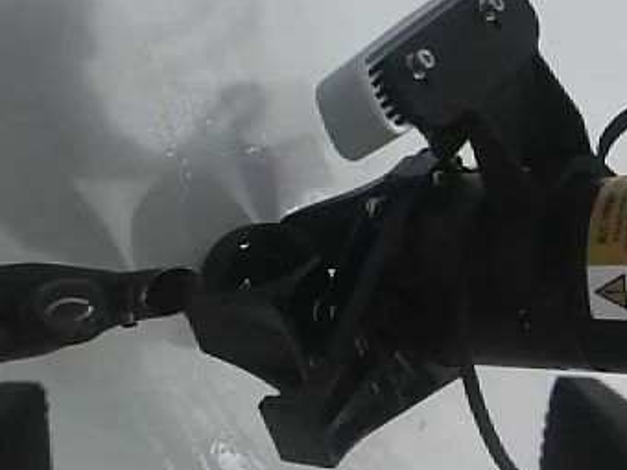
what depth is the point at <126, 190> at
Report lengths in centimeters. 35.1 centimeters.
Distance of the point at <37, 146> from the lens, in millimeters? 331 millimeters.
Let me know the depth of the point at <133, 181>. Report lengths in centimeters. It's about 35.2 centimeters away.
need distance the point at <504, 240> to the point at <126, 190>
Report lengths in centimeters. Looks like 16.5 centimeters.
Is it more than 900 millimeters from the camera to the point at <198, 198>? No
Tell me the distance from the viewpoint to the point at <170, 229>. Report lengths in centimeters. About 36.2 centimeters from the camera.
